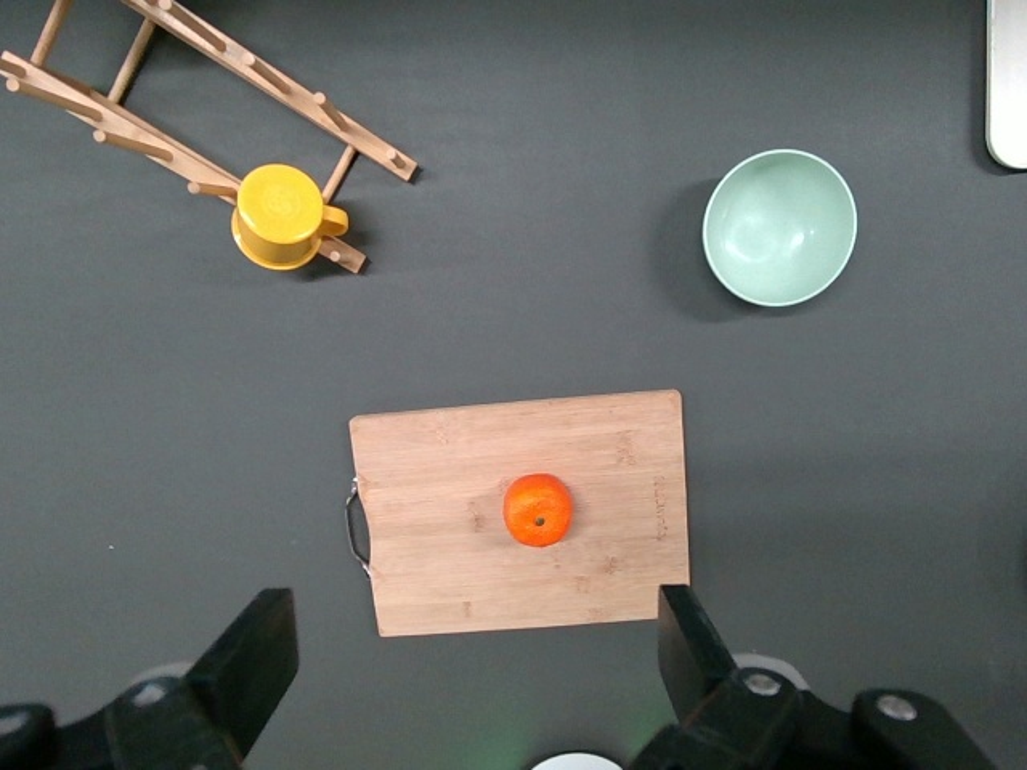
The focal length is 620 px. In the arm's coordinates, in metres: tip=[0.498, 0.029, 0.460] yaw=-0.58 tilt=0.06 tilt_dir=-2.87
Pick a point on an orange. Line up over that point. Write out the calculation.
Orange: pixel (536, 504)
Going straight down, the gripper lands at: (525, 393)
Offset right in the image ≈ 0.010 m
Offset up in the image ≈ -0.095 m
Image right, in the arm's axes = (cos(yaw), sin(yaw)) = (cos(-0.58), sin(-0.58)) = (0.836, -0.548)
Image up, in the arm's axes = (-sin(yaw), cos(yaw)) = (0.548, 0.836)
Move = offset right * image right + offset up * image up = 0.010 * (0.836, -0.548) + (-0.095) * (0.548, 0.836) = (-0.044, -0.085) m
Target = tip + move = (0.498, 0.029) + (-0.044, -0.085) = (0.454, -0.056) m
Distance to move = sqrt((-0.044)^2 + (-0.085)^2) = 0.096 m
Already lined up (within 0.02 m)? 0.096 >= 0.02, so no
